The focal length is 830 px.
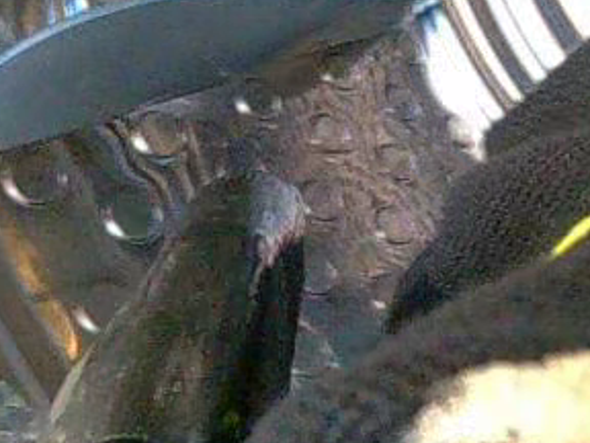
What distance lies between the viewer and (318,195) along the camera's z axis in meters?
0.426

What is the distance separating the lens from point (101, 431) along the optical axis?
2.47 inches

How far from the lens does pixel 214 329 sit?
6.7 centimetres

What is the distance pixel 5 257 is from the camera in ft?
0.864

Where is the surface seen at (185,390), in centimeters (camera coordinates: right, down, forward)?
(-0.8, 1.3, 6.3)

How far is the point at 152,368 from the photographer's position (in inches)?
2.52

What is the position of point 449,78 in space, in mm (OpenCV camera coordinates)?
(93, -86, 493)

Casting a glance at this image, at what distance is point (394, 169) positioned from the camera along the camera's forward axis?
450 millimetres

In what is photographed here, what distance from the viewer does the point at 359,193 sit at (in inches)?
17.21

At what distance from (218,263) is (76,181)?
0.234m

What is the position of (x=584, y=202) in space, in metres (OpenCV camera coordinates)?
(0.029, -0.002, 0.081)

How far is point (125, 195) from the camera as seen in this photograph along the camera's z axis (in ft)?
1.024

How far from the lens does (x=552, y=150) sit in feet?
0.295
